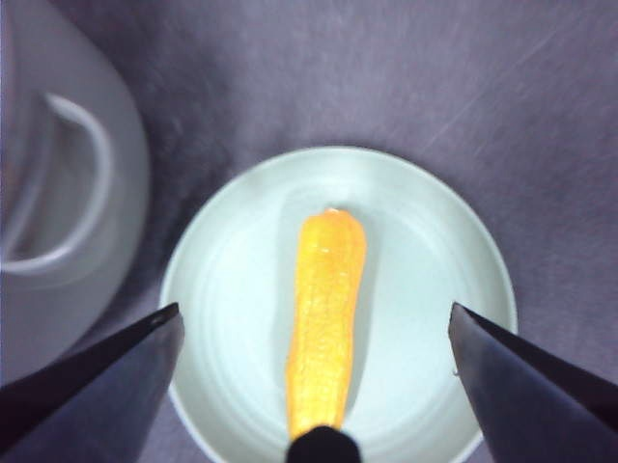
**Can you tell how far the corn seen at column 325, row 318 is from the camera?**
23.2 cm.

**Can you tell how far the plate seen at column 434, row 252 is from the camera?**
26.5 cm.

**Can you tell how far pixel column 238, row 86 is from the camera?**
30.3 cm.

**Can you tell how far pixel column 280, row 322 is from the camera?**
26.7 cm.

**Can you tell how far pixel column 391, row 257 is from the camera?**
26.9 cm.

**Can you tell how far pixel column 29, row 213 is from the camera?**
17.0 cm.

